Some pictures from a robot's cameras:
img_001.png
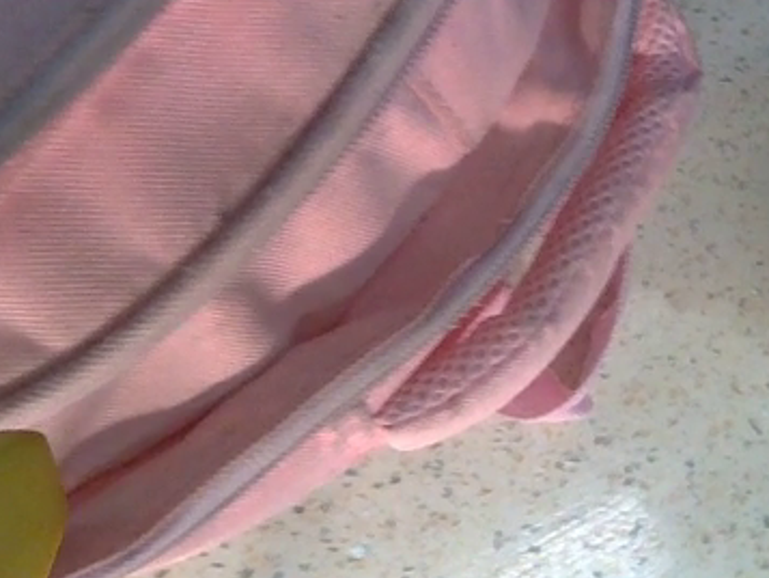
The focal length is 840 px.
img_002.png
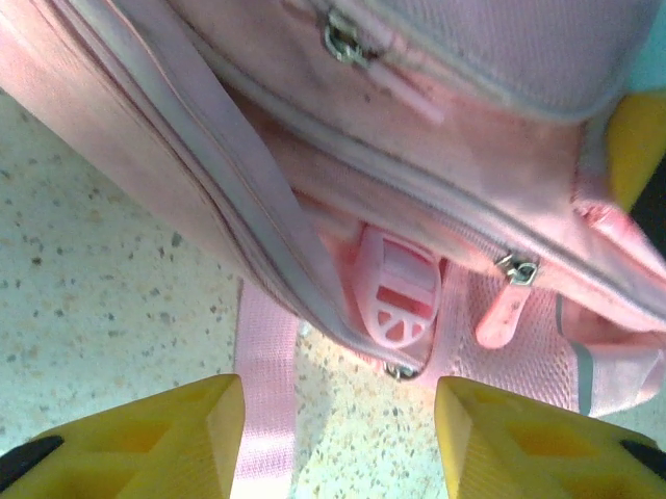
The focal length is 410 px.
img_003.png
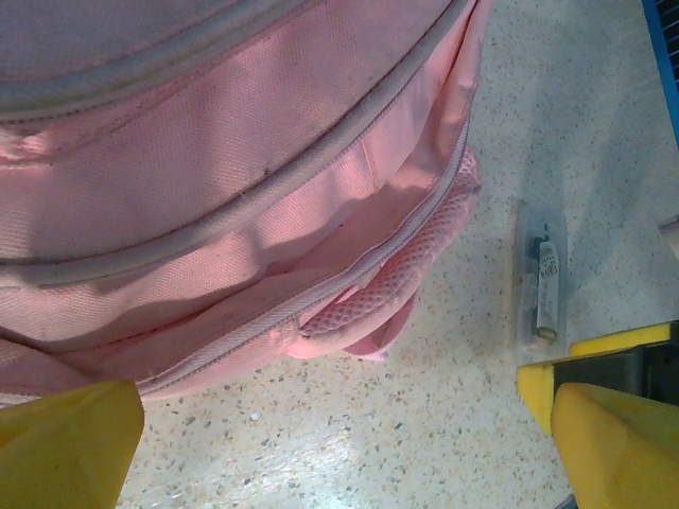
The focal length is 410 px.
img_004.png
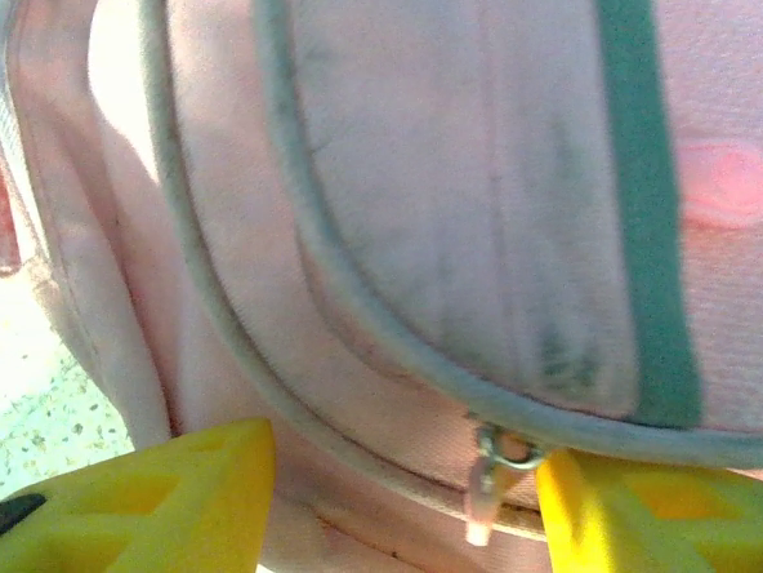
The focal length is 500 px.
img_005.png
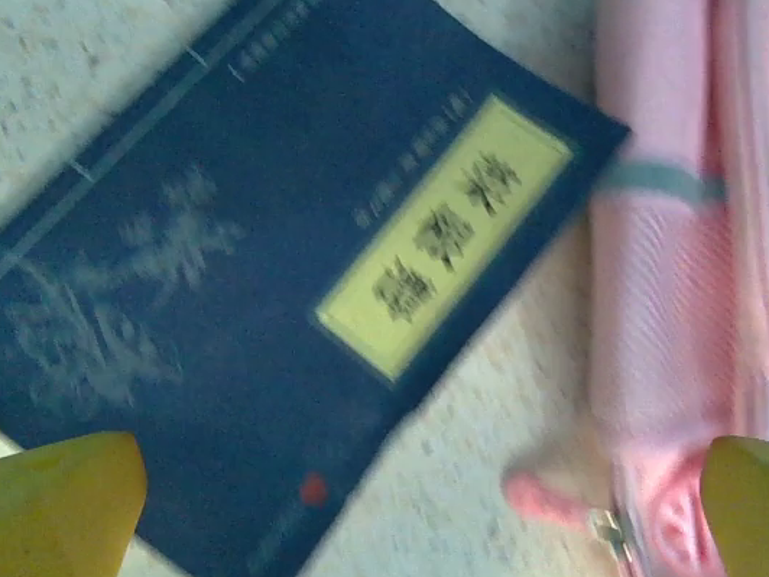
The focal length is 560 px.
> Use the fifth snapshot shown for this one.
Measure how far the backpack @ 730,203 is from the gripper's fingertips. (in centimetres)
approximately 15.0 cm
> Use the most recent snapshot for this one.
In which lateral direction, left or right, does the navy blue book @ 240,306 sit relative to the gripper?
left
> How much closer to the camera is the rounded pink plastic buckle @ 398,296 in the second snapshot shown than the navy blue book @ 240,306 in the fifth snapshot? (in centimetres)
3.8 cm
